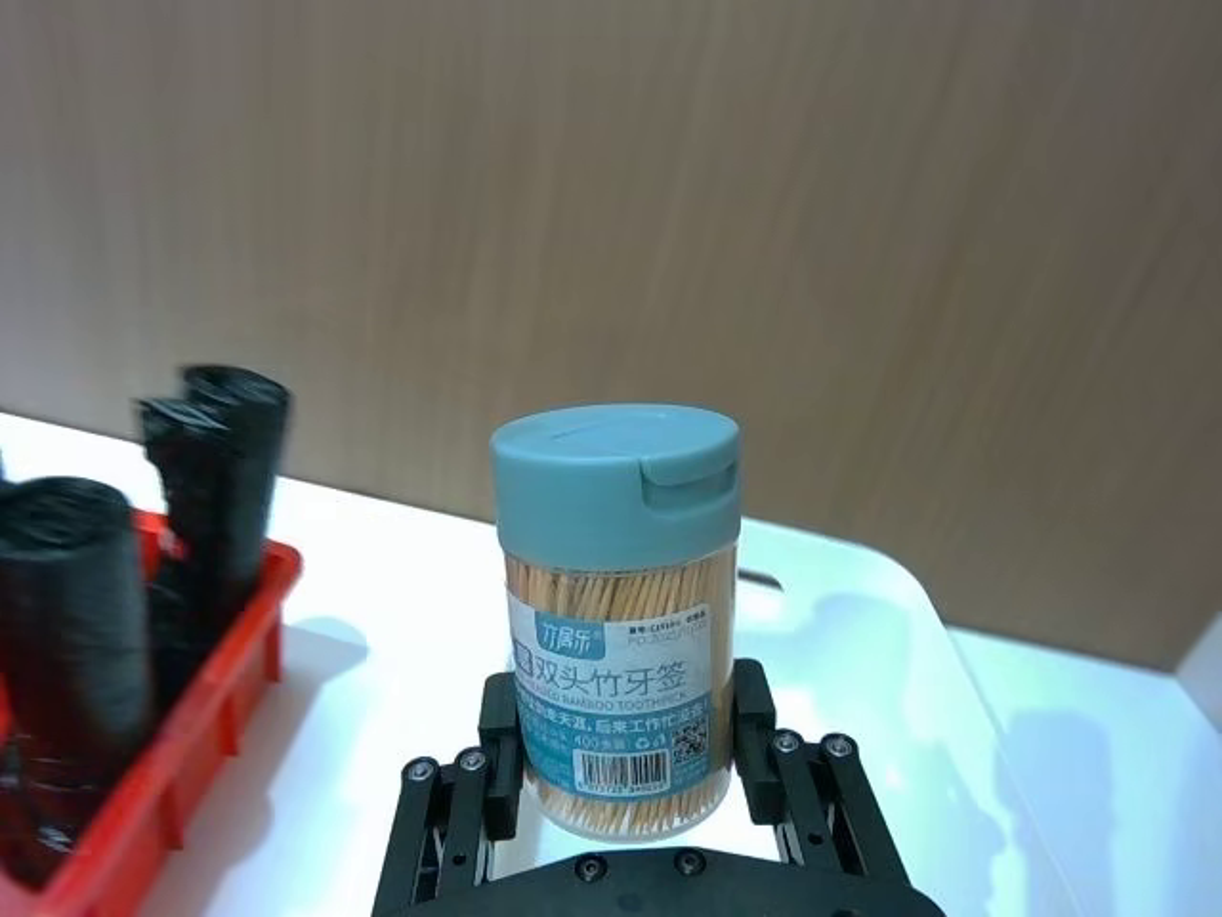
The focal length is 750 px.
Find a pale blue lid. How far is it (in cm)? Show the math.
Location: (604, 486)
Opposite edges: (496, 491), (737, 483)
Size in the image = √((737 − 496)² + (491 − 483)²) = 241 px
Actual size ≈ 4.0 cm
Depth = focal length × actual size / size in the image = 750 × 4.0 / 241 = 12.4 cm
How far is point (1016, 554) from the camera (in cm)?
52.5
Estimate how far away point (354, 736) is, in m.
0.37
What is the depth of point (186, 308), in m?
0.49
